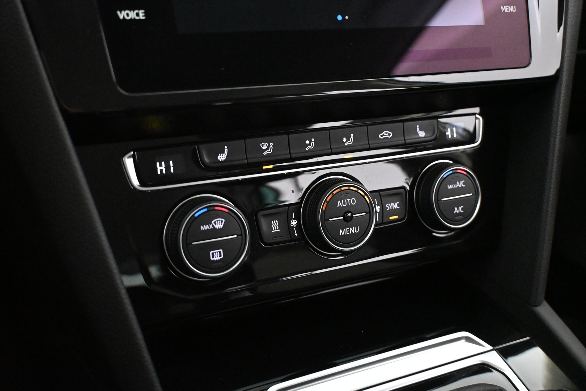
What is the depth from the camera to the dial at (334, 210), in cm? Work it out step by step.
Edge pixels: (337, 175), (337, 254)
Physical size across the line of sight ≈ 4.3 cm
Apparent size = 254 - 175 = 79 px
Focal length ≈ 630 px
Distance = focal length * physical size / apparent size = 630 * 4.3 / 79 = 34.3 cm
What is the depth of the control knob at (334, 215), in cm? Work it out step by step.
Edge pixels: (337, 175), (337, 255)
Physical size across the line of sight ≈ 4.3 cm
Apparent size = 255 - 175 = 80 px
Distance = focal length * physical size / apparent size = 630 * 4.3 / 80 = 33.9 cm
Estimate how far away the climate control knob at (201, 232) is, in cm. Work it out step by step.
Edge pixels: (163, 238), (249, 238)
Physical size across the line of sight ≈ 4.2 cm
Apparent size = 249 - 163 = 86 px
Distance = focal length * physical size / apparent size = 630 * 4.2 / 86 = 30.8 cm
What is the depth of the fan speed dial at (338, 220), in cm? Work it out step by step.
Edge pixels: (338, 176), (338, 254)
Physical size across the line of sight ≈ 4.3 cm
Apparent size = 254 - 176 = 78 px
Distance = focal length * physical size / apparent size = 630 * 4.3 / 78 = 34.7 cm
